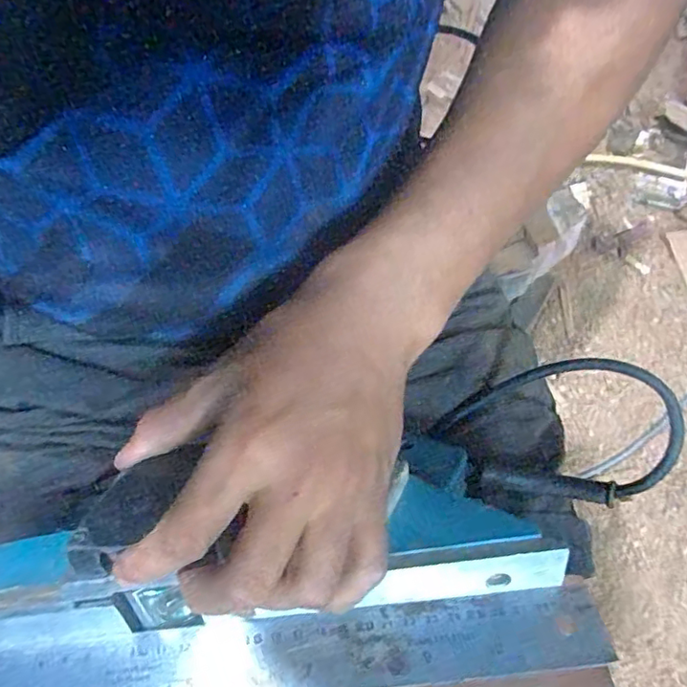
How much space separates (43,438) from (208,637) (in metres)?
0.161

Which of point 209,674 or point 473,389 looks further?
point 473,389

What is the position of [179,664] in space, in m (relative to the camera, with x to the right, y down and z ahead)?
(-0.070, 0.139, 0.244)

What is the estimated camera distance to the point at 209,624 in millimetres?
255

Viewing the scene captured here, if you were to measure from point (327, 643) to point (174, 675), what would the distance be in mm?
66

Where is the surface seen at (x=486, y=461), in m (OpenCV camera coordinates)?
(0.083, 0.070, 0.337)

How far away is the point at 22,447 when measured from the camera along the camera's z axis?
339mm

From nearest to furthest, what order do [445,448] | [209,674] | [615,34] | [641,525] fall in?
[209,674] → [615,34] → [445,448] → [641,525]

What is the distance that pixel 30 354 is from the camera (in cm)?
35.1

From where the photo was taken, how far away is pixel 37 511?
0.328m

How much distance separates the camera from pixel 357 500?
0.225 metres

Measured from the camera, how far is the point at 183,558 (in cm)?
21.0

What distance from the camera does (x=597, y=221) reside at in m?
0.677

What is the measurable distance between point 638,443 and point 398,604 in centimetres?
40.4

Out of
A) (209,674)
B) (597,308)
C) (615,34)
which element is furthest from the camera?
(597,308)

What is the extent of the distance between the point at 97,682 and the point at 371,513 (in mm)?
139

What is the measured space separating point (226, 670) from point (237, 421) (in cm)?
11.5

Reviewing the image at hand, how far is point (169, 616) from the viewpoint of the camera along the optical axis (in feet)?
0.836

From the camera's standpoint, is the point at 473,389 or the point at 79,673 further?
the point at 473,389

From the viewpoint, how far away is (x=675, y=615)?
480 millimetres

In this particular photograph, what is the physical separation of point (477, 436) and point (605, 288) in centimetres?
36.9

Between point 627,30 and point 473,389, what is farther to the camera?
point 473,389

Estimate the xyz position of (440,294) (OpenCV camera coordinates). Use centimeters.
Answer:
(4.3, -2.0, 26.6)
